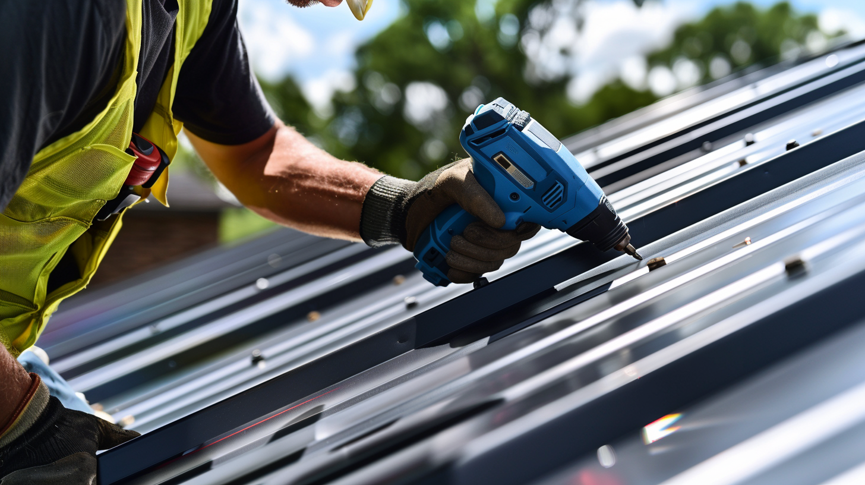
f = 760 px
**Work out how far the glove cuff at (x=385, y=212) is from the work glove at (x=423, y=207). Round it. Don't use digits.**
six centimetres

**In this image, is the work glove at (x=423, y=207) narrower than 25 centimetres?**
yes

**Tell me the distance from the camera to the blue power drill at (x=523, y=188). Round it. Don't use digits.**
seventy-one centimetres

